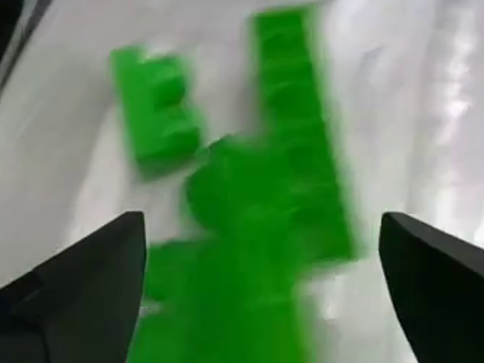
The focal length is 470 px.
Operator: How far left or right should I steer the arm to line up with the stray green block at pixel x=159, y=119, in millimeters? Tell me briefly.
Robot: Estimate: 40mm to the left.
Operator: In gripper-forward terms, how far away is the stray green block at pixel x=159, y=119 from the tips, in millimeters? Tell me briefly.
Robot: About 126mm.
